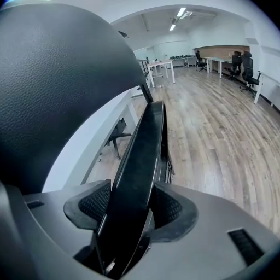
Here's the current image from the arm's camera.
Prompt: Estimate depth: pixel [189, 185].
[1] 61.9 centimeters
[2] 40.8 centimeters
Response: 1

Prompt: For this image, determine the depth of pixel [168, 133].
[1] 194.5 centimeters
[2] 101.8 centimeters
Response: 2

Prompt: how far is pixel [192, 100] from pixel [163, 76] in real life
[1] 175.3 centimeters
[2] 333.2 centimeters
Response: 1

